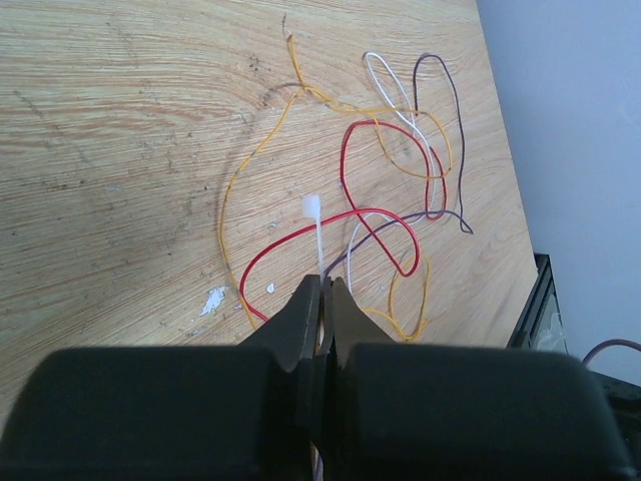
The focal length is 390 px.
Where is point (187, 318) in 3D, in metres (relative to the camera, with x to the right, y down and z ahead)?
(-0.059, 0.034, 0.174)

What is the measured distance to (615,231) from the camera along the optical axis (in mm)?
596

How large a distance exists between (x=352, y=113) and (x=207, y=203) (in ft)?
0.473

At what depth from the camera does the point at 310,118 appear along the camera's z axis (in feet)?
0.819

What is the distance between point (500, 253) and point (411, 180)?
225 millimetres

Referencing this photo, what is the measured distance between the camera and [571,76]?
549 millimetres

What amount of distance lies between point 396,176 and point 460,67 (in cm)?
22.5

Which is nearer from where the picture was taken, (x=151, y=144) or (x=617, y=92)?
(x=151, y=144)

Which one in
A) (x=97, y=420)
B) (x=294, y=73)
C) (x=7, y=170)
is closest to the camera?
(x=97, y=420)

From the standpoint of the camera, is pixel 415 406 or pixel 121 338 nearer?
pixel 415 406

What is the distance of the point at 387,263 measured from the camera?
29.9 cm

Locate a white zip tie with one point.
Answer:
[311, 207]

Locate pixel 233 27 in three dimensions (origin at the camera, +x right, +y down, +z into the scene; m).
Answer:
(-0.047, -0.116, 0.210)

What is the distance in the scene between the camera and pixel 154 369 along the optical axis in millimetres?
33

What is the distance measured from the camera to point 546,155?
60.6 centimetres

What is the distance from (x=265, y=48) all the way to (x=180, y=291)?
0.483 ft

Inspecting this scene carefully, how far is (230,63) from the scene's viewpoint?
0.206 meters

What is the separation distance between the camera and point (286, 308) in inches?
4.15
